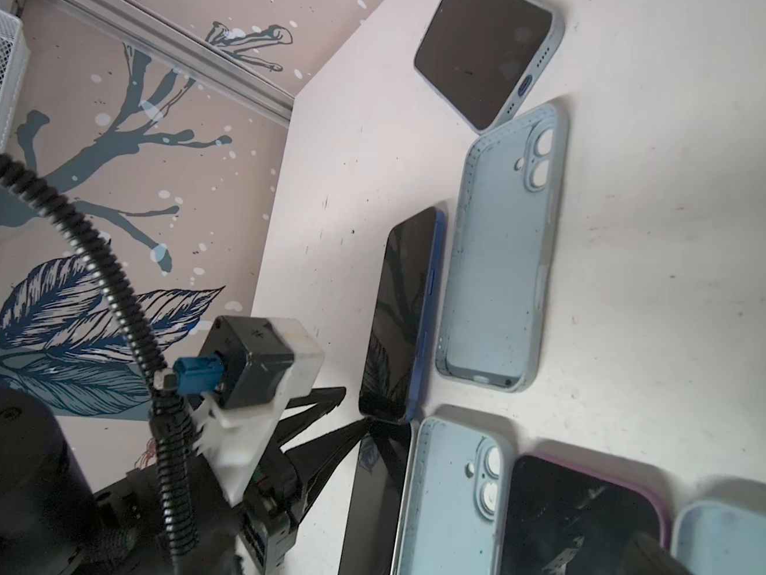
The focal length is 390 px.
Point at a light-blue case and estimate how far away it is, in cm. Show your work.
Location: (489, 336)
Opposite edges: (482, 384), (523, 113)
Apparent size = √((523 - 482)² + (384 - 113)²) = 274 px
Physical size ≈ 15.3 cm
Depth = focal length · physical size / apparent size = 390 · 15.3 / 274 = 21.8 cm
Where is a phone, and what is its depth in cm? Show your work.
Location: (396, 363)
Opposite edges: (387, 421), (422, 211)
Apparent size = √((422 - 387)² + (421 - 211)²) = 213 px
Physical size ≈ 14.7 cm
Depth = focal length · physical size / apparent size = 390 · 14.7 / 213 = 26.9 cm
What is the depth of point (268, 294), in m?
0.587
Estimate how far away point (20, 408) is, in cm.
14.8
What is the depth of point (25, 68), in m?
0.519
